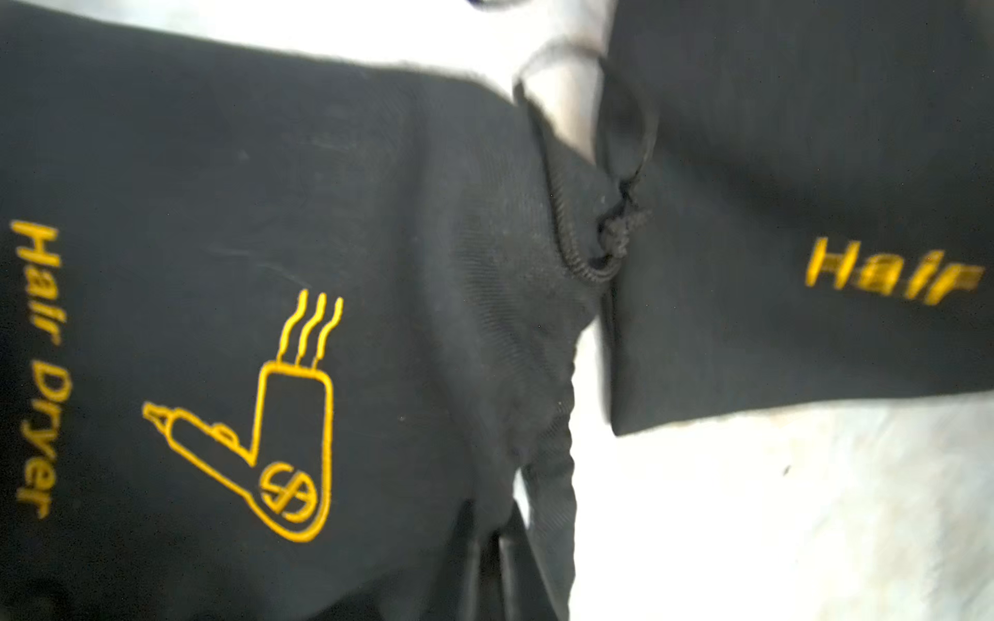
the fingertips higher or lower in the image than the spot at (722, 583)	higher
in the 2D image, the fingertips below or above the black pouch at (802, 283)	below
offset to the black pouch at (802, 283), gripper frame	0.101 m right, 0.046 m up, 0.043 m forward
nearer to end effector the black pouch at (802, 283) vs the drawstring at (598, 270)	drawstring
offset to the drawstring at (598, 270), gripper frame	0.037 m right, 0.047 m up, 0.051 m forward
